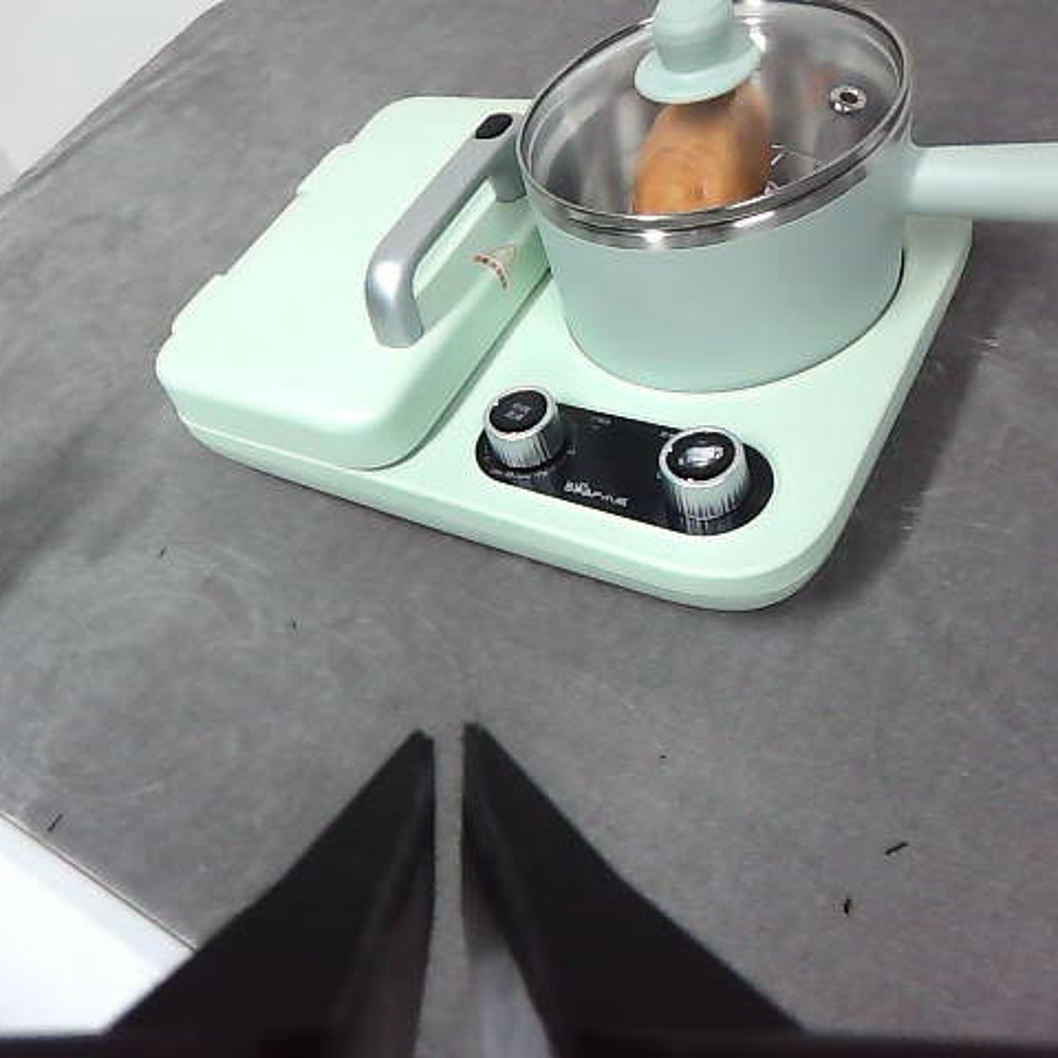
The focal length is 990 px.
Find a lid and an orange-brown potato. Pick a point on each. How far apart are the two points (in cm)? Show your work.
Lid: pixel (834, 65), depth ~ 41.2 cm
Orange-brown potato: pixel (706, 153), depth ~ 40.6 cm
Offset across the image ~ 6.6 cm
Depth offset = 41.2 - 40.6 = 0.6 cm
Distance = sqrt(offset across the image**2 + depth offset**2) = sqrt(6.6**2 + 0.6**2) = 6.6 cm
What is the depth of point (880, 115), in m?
0.381
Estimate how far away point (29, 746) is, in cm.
50.4
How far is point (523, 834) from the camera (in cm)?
9.4
